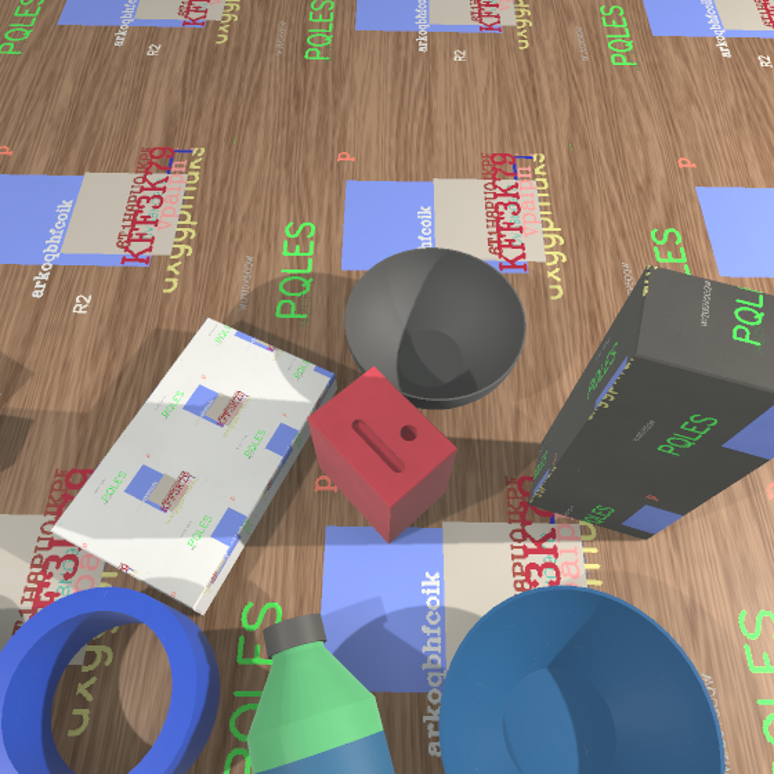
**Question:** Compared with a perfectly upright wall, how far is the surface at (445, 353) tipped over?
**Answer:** 90°.

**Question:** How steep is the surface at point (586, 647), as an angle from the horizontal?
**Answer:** 46°.

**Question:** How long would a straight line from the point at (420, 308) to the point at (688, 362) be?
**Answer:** 23.3 centimetres.

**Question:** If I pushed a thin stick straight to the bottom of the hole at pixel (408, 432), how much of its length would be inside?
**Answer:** 1.1 centimetres.

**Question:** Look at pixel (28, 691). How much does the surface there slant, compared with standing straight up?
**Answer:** 0°.

